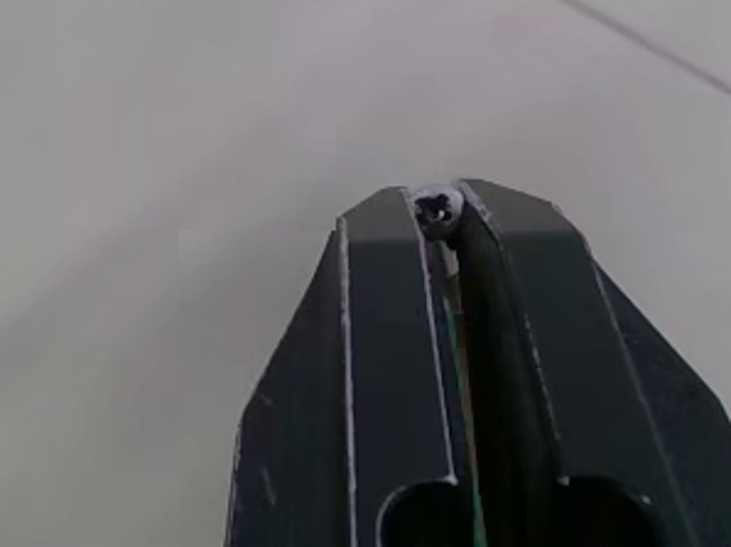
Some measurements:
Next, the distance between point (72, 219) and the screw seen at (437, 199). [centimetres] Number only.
9.1
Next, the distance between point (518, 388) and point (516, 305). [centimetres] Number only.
0.7
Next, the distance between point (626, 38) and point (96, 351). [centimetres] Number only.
11.9
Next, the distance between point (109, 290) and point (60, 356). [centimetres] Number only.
1.3
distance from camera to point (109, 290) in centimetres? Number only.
15.6
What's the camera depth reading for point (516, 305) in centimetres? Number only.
7.1
